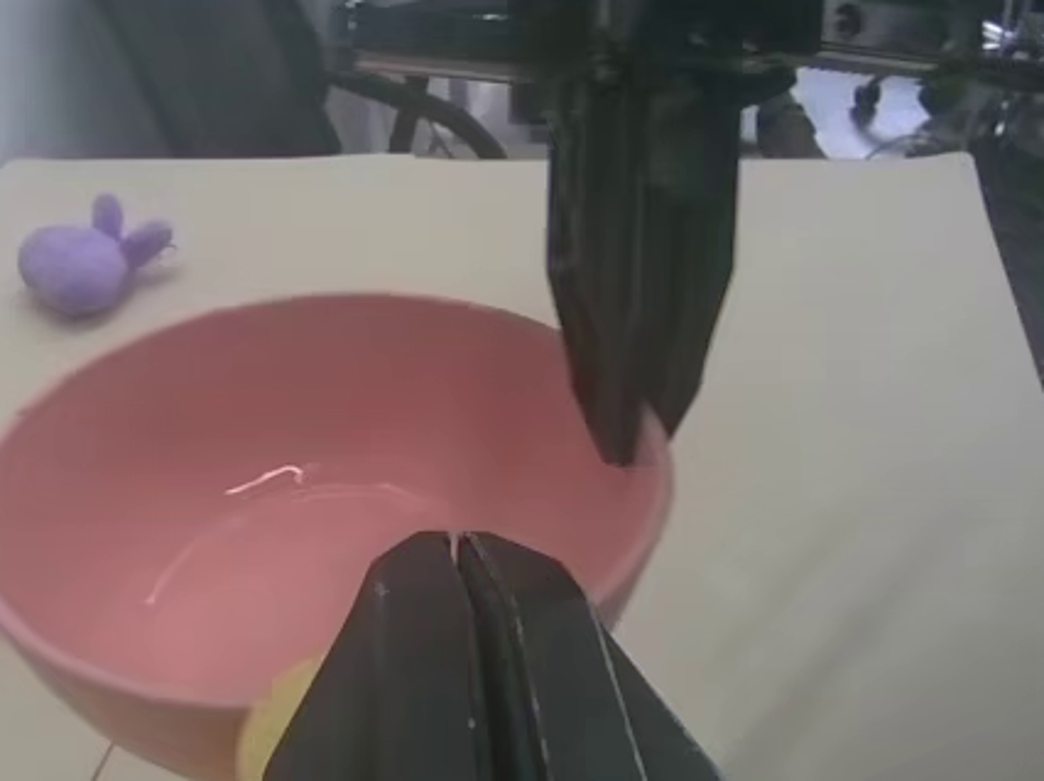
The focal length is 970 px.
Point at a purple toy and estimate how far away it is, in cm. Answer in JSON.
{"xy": [77, 268], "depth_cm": 60.9}
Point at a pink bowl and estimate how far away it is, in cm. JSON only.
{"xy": [180, 515], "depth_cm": 22.9}
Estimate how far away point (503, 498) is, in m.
0.22
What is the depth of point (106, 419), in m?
0.22
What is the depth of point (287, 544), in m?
0.23
